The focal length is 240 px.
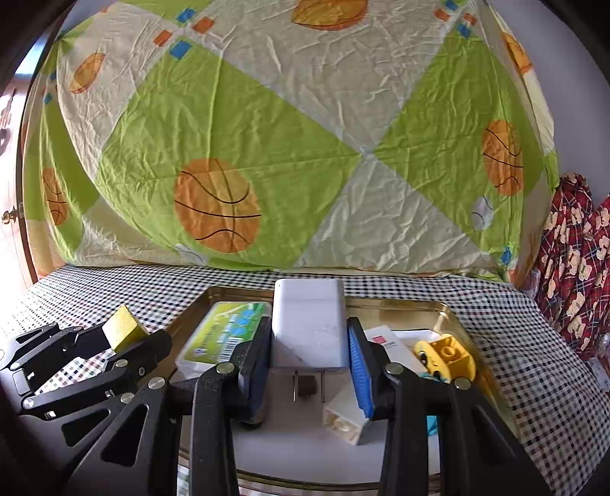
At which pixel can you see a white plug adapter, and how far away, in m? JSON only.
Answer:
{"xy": [309, 324], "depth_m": 0.107}

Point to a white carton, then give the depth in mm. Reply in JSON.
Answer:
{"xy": [393, 343], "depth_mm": 205}

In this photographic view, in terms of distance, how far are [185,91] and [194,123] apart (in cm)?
6.8

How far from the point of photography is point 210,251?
0.383 metres

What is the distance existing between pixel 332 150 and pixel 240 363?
32.3cm

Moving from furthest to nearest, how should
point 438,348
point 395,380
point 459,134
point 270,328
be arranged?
point 459,134
point 438,348
point 270,328
point 395,380

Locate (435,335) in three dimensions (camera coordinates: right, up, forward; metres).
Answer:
(0.154, -0.087, 0.242)

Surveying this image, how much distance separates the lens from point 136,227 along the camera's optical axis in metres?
0.374

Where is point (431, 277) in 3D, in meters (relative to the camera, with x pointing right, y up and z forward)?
(0.232, -0.029, 0.399)

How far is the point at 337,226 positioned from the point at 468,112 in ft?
1.112

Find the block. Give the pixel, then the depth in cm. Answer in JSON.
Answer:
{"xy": [124, 328], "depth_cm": 10.5}

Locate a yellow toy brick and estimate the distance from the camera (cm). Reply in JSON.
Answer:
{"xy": [450, 355], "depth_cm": 16.4}

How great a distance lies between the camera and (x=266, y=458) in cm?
12.2

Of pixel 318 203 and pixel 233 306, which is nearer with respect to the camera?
pixel 233 306

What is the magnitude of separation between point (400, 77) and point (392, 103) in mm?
59

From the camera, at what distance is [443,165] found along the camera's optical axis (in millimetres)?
325

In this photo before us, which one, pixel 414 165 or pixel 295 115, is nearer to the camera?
pixel 295 115

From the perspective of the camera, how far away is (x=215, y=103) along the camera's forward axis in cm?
28.6

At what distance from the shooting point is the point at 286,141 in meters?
0.316

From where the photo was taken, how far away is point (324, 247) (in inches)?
14.95

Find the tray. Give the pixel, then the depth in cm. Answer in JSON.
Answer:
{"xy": [450, 313], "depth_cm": 22.3}

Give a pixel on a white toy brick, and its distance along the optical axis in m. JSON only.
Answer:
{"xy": [345, 418], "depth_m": 0.129}

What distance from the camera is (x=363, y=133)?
1.025 feet
